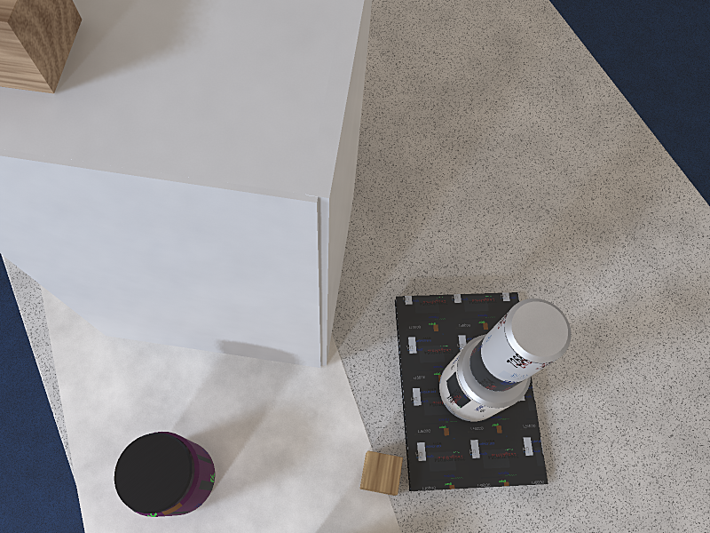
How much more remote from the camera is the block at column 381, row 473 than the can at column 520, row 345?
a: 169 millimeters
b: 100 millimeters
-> a
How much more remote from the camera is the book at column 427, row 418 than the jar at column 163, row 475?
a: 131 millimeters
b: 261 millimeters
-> a
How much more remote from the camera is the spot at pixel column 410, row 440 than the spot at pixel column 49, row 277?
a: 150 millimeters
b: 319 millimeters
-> a
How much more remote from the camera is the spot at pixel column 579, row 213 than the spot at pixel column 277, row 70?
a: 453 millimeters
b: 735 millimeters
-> a
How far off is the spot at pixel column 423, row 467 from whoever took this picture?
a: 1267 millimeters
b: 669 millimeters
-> b
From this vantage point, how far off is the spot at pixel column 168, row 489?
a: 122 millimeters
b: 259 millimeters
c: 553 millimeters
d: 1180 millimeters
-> c
